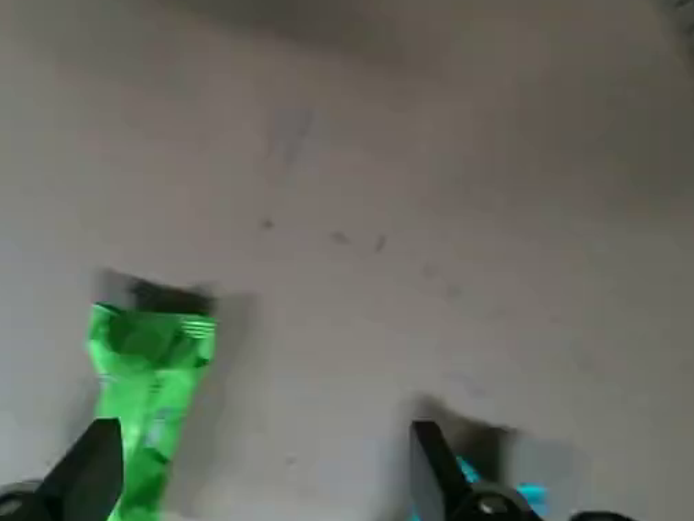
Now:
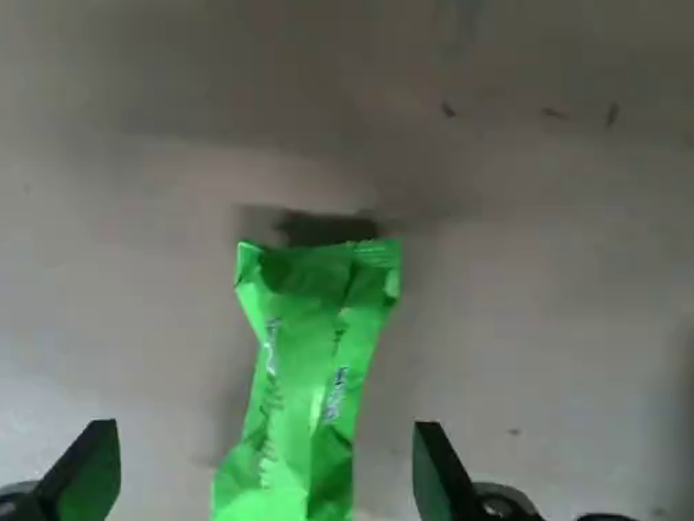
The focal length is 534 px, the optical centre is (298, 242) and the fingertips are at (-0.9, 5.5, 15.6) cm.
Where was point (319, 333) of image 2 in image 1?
[138, 387]
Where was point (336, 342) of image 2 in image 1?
[151, 394]
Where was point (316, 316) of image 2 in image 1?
[139, 374]
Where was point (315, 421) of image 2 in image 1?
[132, 448]
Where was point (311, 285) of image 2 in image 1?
[141, 348]
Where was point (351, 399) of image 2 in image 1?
[171, 428]
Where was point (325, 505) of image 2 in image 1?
[133, 508]
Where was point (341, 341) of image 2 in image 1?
[158, 392]
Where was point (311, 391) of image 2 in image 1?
[128, 427]
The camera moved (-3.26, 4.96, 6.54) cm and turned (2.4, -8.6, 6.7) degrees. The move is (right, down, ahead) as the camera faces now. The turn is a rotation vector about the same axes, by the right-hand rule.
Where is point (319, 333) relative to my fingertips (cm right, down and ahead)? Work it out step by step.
Match in image 1: (138, 387)
Lens distortion: small
Corrected for the turn = (138, 387) rotated by (-2.4, 8.6, -6.7) degrees = (239, 419)
Shift in y = 419 − 333 = 86 px
Pixels from centre = 419 − 242 = 177 px
Depth = (focal length × move down − pixels from centre × move ahead) ÷ shift = (534 × 4.96 − 177 × 6.54) ÷ 86 = (2648.64 − 1157.58) ÷ 86 = 1491.06 ÷ 86 = 17.3 cm
Right of the camera = (x − centre x) × depth ÷ focal length = (319 − 298) × 17.3 ÷ 534 = 0.7 cm
Down from the camera = (y − centre y) × depth ÷ focal length = (333 − 242) × 17.3 ÷ 534 = 2.9 cm
From the fingertips = (right, down, depth) − fingertips = (0.7, 2.9, 17.3) − (-0.9, 5.5, 15.6) = (1.6, -2.6, 1.7) cm
Is that point where the fingertips would close? no
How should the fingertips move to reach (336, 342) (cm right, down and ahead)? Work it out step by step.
Match in image 1: (151, 394)
Lens distortion: small
Corrected for the turn = (151, 394) rotated by (-2.4, 8.6, -6.7) degrees = (252, 425)
Shift in x = 252 − 336 = -84 px
Pixels from centre = 252 − 298 = -46 px
Depth = (focal length × move right − pixels from centre × move ahead) ÷ shift = (534 × (-3.26) − (-46) × 6.54) ÷ (-84) = (-1740.84 − (-300.84)) ÷ (-84) = -1440 ÷ (-84) = 17.1 cm
Right of the camera = (x − centre x) × depth ÷ focal length = (336 − 298) × 17.1 ÷ 534 = 1.2 cm
Down from the camera = (y − centre y) × depth ÷ focal length = (342 − 242) × 17.1 ÷ 534 = 3.2 cm
From the fingertips = (right, down, depth) − fingertips = (1.2, 3.2, 17.1) − (-0.9, 5.5, 15.6) = (2.1, -2.3, 1.5) cm
Is that point where the fingertips would close? no
